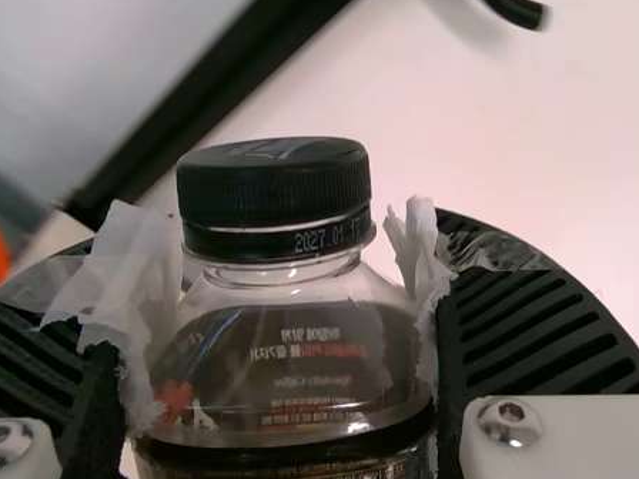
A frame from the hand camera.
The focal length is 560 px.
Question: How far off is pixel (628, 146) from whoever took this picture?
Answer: It's about 361 mm away.

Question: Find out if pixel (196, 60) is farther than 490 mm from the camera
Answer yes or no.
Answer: no

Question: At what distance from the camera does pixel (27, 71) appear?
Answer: Its depth is about 427 mm.

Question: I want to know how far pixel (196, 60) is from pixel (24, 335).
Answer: Approximately 327 mm.

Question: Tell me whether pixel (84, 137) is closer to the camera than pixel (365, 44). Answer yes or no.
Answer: no

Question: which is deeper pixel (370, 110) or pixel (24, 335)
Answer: Pixel (370, 110) is more distant.

